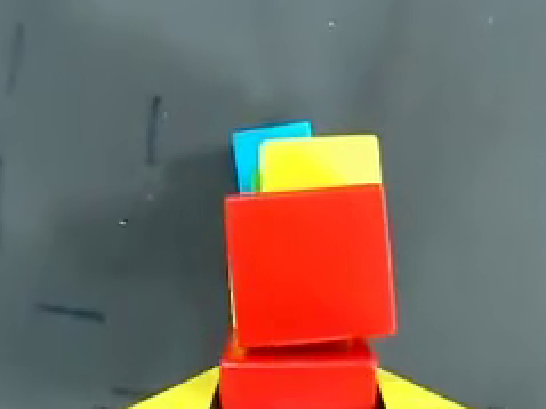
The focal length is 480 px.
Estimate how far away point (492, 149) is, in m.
0.210
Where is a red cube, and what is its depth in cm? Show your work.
Location: (307, 250)
Edges: (229, 273), (390, 260)
Size in pixels = sqrt((390 - 229)^2 + (273 - 260)^2) = 162 px
Physical size: about 3.1 cm
Depth = focal length * physical size / size in pixels = 480 * 3.1 / 162 = 9.2 cm
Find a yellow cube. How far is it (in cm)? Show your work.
Location: (343, 158)
Edges: (260, 166), (378, 158)
Size in pixels = sqrt((378 - 260)^2 + (166 - 158)^2) = 118 px
Physical size: about 3.0 cm
Depth = focal length * physical size / size in pixels = 480 * 3.0 / 118 = 12.2 cm
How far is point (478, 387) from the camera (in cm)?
20.4
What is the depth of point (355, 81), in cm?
21.2
